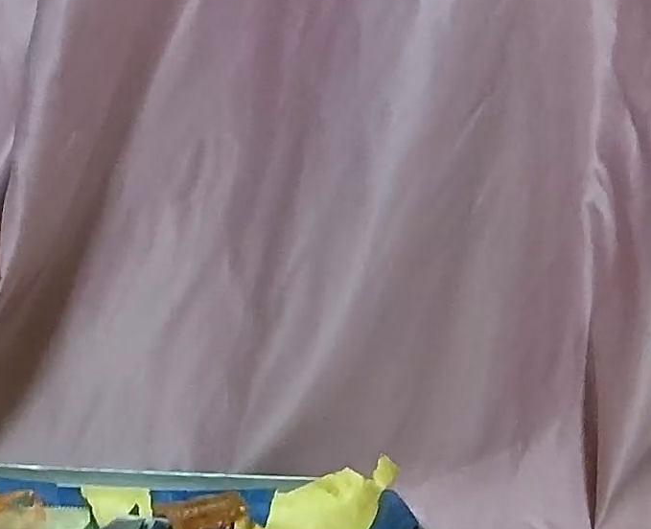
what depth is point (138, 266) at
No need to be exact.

Estimated at 57 centimetres.

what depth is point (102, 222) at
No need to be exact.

Estimated at 57 centimetres.

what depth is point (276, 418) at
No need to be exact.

Estimated at 55 centimetres.

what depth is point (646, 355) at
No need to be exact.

Estimated at 62 centimetres.

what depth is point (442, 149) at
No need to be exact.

Estimated at 56 centimetres.

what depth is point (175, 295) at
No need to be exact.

Estimated at 56 centimetres.

